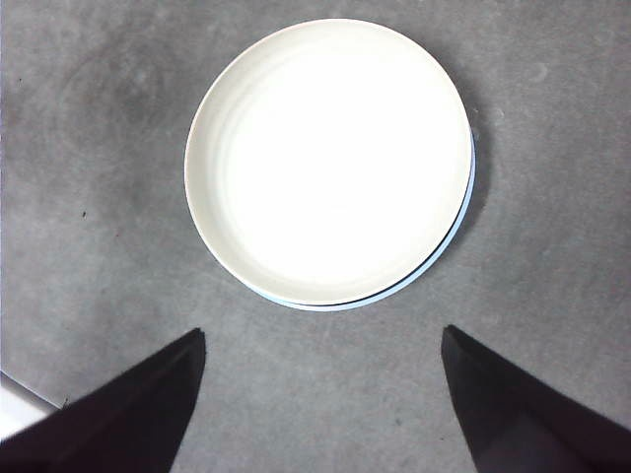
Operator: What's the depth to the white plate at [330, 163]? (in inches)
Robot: Around 13.4 in.
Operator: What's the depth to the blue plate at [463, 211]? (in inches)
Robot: Around 11.4 in.
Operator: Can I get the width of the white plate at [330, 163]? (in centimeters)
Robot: Around 20.5 cm.
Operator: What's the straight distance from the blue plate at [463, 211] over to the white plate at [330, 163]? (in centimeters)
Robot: Around 10.8 cm.
